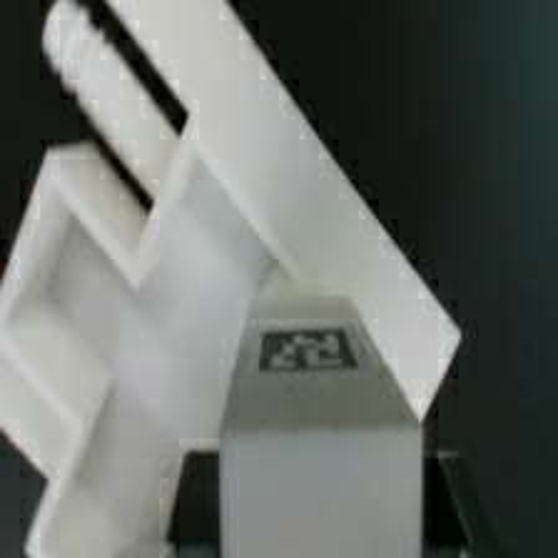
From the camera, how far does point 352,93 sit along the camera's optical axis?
0.478 feet

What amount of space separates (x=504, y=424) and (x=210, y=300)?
0.124m

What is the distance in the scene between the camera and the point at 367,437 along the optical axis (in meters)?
0.061

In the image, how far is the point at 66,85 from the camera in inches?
5.65

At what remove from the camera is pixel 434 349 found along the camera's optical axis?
0.127m

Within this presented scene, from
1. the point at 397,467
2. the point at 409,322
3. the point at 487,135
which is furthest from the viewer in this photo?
the point at 487,135

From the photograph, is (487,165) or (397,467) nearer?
(397,467)

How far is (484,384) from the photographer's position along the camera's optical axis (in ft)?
0.527

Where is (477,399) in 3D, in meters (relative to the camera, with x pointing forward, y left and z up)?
(0.161, -0.079, -0.029)

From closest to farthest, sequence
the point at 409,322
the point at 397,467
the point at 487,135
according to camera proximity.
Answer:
the point at 397,467, the point at 409,322, the point at 487,135

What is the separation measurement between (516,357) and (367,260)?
8.0 cm

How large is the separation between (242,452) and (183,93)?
7.7cm

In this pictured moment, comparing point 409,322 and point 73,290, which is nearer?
point 409,322

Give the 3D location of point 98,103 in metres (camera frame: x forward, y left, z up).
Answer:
(0.128, 0.060, 0.031)

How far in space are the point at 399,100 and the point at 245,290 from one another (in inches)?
2.78

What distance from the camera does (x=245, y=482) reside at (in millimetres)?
62

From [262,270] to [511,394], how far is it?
10.6 centimetres

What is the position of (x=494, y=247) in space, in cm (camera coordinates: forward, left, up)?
(15.4, -8.2, 0.6)

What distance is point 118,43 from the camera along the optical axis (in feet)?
0.465

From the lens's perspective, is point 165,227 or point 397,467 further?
point 165,227

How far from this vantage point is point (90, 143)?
14.7cm

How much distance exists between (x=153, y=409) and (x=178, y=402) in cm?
1.0

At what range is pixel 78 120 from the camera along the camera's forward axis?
0.145 metres
